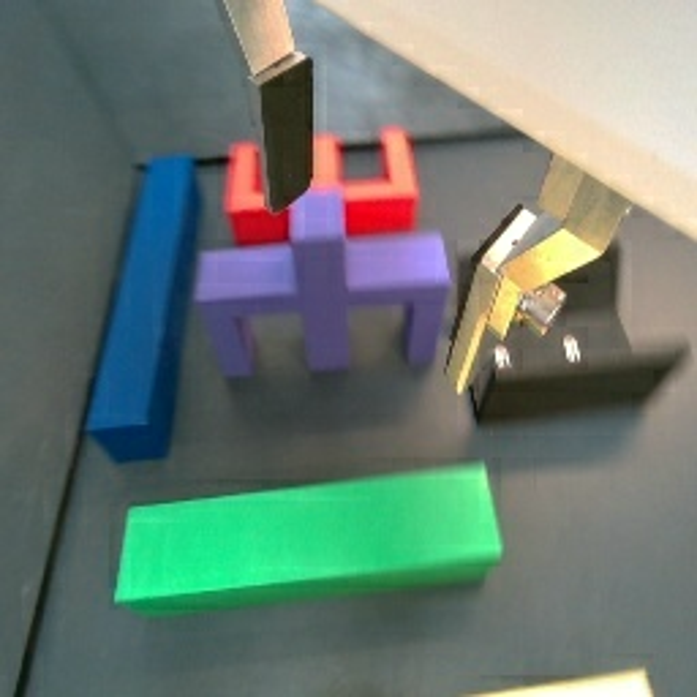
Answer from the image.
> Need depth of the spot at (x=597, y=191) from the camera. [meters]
0.087 m
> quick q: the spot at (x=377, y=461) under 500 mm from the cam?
yes
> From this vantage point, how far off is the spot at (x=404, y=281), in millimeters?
258 mm
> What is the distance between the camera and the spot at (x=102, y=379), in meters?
0.271 m
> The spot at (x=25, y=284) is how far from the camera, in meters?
0.294 m
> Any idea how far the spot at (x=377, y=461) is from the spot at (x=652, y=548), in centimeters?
16.7 cm
